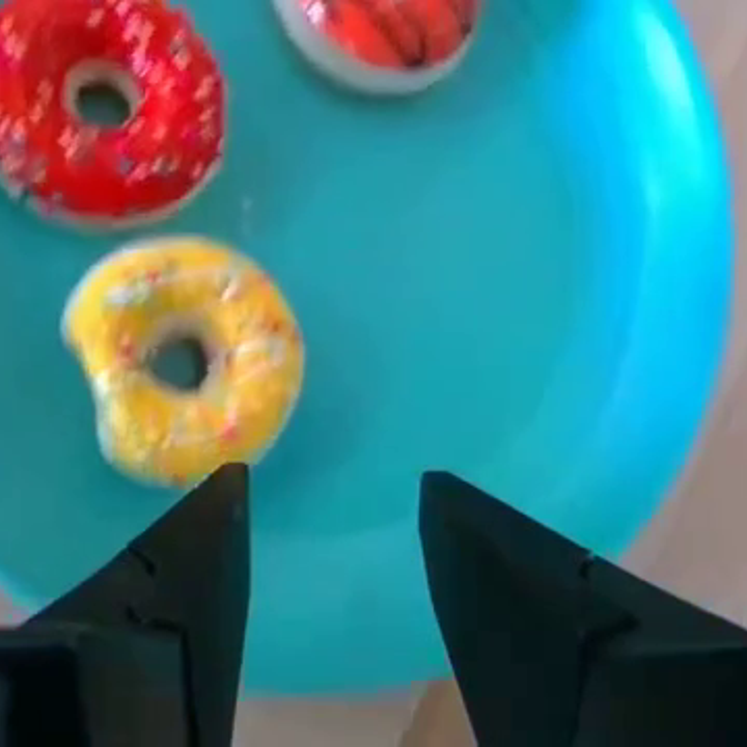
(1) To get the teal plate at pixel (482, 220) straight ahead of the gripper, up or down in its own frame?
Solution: up
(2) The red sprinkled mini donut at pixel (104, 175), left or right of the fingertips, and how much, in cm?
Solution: left: 4.3
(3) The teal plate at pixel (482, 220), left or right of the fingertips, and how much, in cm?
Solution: right: 3.7
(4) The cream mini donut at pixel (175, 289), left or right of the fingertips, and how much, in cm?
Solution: left: 3.0
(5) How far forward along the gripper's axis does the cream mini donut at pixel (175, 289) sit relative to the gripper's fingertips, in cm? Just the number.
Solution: 2.3
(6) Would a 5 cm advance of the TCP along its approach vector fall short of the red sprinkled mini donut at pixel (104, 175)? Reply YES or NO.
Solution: NO
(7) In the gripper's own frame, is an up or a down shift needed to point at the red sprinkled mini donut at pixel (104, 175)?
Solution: up
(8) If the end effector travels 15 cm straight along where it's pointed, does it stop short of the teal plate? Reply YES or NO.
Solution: NO
